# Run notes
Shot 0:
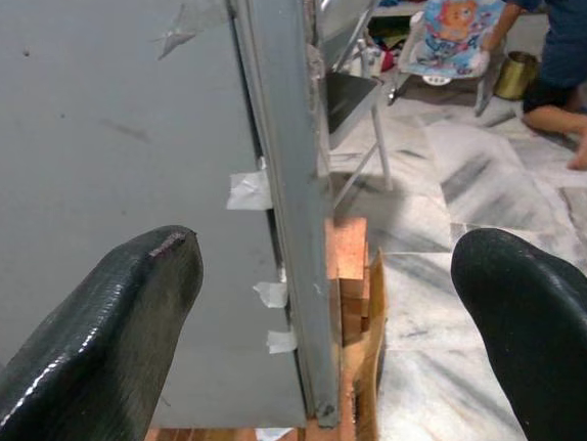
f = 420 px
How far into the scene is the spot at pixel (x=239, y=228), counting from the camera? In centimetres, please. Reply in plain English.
36 cm.
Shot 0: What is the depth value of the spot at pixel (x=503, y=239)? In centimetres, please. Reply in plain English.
Roughly 9 cm.
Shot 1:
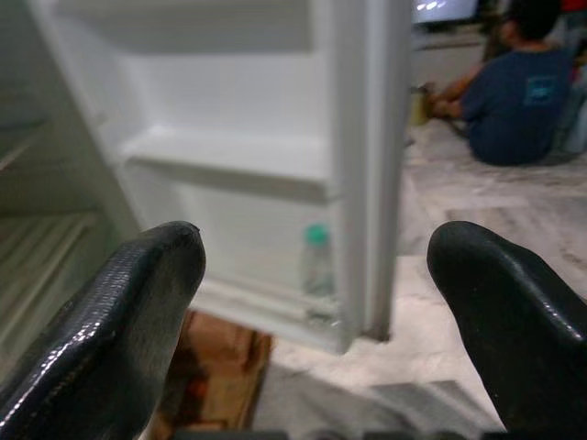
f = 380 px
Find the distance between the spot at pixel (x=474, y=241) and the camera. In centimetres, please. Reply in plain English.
About 9 cm from the camera.
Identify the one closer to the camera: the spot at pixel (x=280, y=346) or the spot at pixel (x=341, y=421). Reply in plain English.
Pretty sure it's the spot at pixel (x=341, y=421).
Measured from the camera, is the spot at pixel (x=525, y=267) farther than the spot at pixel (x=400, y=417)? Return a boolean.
False
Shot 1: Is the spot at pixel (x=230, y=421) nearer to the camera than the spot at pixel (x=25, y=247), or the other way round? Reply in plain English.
The nearer one is the spot at pixel (x=25, y=247).
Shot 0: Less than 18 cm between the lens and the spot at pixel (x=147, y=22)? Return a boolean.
False
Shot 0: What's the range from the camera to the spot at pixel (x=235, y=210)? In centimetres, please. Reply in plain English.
Depth: 35 cm.
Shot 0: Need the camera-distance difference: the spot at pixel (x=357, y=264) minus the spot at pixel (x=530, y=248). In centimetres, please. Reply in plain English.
The spot at pixel (x=357, y=264) sits 83 cm further back.
